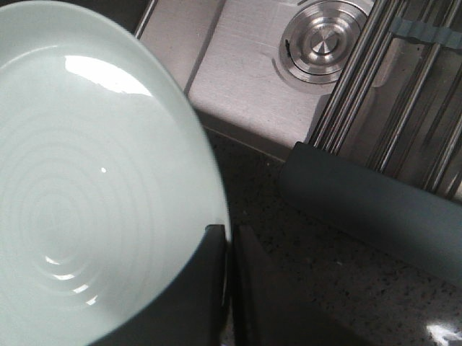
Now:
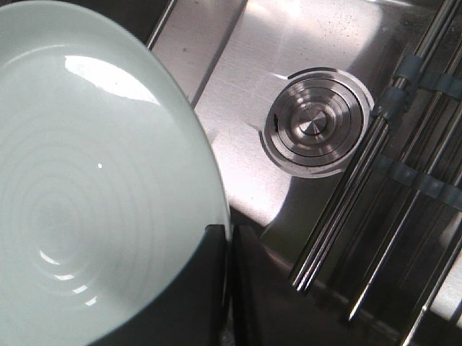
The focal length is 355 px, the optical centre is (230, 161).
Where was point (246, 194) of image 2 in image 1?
[264, 118]
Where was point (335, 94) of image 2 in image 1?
[342, 13]
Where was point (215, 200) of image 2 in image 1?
moved
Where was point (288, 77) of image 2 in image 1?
[297, 4]
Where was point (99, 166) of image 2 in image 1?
moved
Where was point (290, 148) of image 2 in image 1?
[305, 70]
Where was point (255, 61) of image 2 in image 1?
out of view
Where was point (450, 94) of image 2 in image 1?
out of view
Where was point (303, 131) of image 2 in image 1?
[316, 52]
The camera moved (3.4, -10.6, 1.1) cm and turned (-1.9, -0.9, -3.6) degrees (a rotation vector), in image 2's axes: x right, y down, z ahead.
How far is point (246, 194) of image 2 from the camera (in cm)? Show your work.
In image 1: (264, 118)
Lens distortion: small
Corrected for the turn = (264, 118) rotated by (1.9, 0.9, 3.6) degrees = (273, 108)
Parallax in y = 108 - 194 = -86 px
Pixels from centre = 108 - 161 = -53 px
Depth = (focal length * move down - pixels from centre * move ahead) / parallax = (355 * (-10.6) - (-53) * 1.1) / (-86) = (-3763 - (-58.3)) / (-86) = -3704.7 / (-86) = 43.1 cm
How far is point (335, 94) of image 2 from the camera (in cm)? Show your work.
In image 1: (342, 13)
Lens distortion: small
Corrected for the turn = (342, 13) rotated by (1.9, 0.9, 3.6) degrees = (359, 6)
Parallax in y = 6 - 94 = -88 px
Pixels from centre = 6 - 161 = -155 px
Depth = (focal length * move down - pixels from centre * move ahead) / parallax = (355 * (-10.6) - (-155) * 1.1) / (-88) = (-3763 - (-170.5)) / (-88) = -3592.5 / (-88) = 40.8 cm
